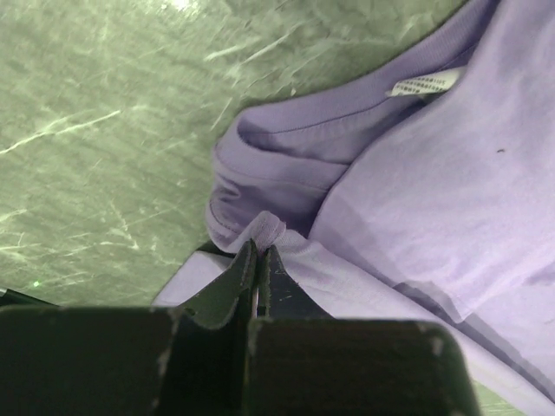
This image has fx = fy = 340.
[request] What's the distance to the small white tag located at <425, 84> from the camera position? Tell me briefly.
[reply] It's 5.2 inches away.
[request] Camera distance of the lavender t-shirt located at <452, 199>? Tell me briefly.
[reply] It's 7.6 inches away.
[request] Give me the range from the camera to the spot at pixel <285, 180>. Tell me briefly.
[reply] Approximately 7.0 inches.
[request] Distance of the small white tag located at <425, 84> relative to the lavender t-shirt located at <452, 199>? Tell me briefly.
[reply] The distance is about 3.4 inches.
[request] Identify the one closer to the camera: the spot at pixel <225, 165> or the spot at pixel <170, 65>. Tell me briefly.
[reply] Should be the spot at pixel <170, 65>.
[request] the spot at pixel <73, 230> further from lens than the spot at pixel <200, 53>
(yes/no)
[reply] Yes
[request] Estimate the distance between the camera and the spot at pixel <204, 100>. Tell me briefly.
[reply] Roughly 6.0 inches.
